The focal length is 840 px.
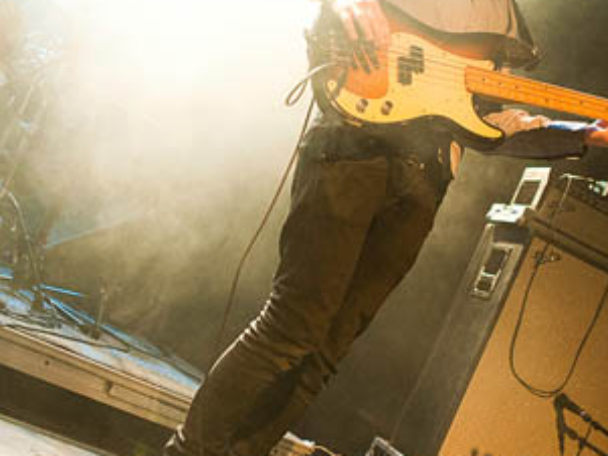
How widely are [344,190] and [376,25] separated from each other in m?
0.38

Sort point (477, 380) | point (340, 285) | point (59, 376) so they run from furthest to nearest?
point (477, 380) > point (59, 376) > point (340, 285)

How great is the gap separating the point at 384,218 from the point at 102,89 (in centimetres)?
252

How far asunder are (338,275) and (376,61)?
0.49 meters

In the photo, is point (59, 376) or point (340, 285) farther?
point (59, 376)

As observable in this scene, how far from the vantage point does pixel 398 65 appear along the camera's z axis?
79.2 inches

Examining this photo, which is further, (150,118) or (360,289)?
(150,118)

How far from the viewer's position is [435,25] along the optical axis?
211 cm

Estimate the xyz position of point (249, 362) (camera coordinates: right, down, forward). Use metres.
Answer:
(-0.13, 0.30, 1.96)

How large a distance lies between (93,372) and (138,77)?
2.01 meters

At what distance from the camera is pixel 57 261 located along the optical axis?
425 cm

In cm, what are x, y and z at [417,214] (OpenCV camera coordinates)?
(27, -4, 203)

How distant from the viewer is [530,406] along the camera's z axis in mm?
3916

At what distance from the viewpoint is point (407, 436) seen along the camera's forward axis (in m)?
4.16

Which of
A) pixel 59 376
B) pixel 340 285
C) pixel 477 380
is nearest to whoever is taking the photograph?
pixel 340 285

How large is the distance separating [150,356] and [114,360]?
0.70 metres

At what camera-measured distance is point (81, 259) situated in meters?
4.26

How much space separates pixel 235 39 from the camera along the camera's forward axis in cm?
463

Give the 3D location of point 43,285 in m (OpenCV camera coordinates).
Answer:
(-1.23, 0.26, 3.98)

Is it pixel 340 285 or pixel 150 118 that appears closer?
pixel 340 285

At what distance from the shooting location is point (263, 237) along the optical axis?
4605mm

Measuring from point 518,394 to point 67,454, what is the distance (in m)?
2.11

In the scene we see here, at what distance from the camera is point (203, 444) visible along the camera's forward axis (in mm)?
1975
